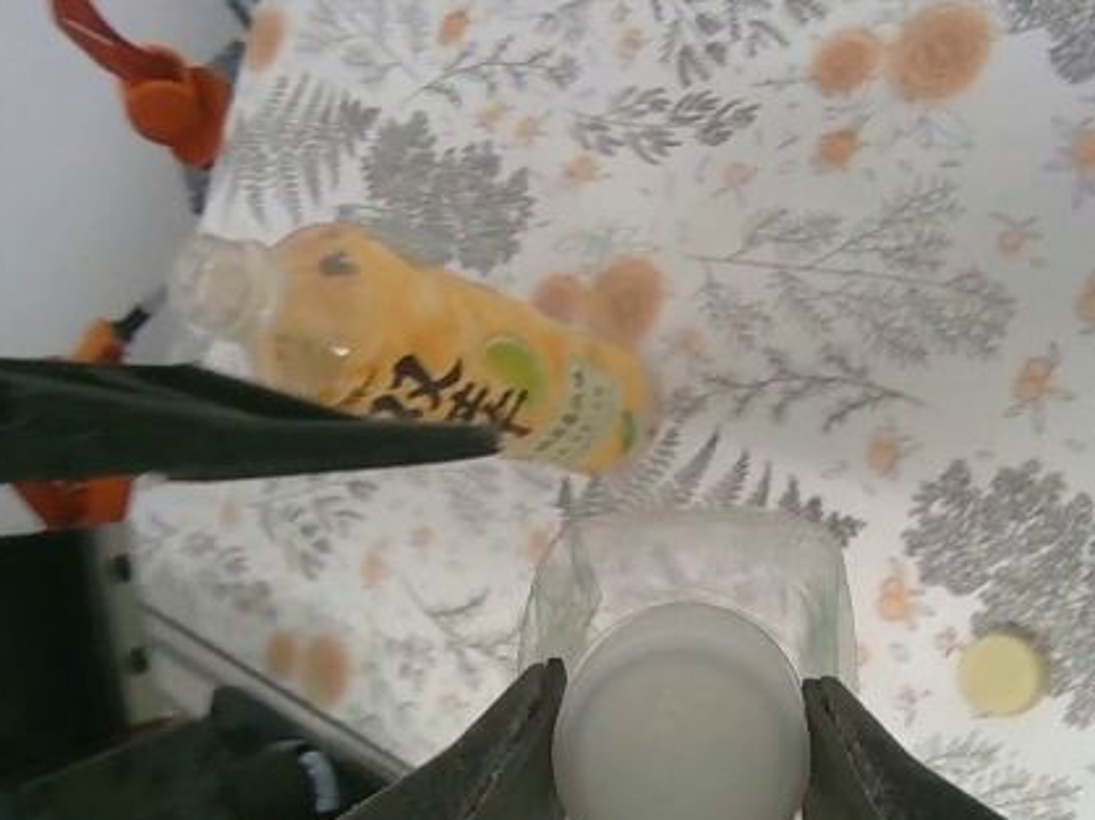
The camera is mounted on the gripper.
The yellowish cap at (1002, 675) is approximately 3.3 cm in width.
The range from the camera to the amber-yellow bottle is 34.7 cm.
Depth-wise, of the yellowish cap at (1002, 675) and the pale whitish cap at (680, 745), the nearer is the pale whitish cap.
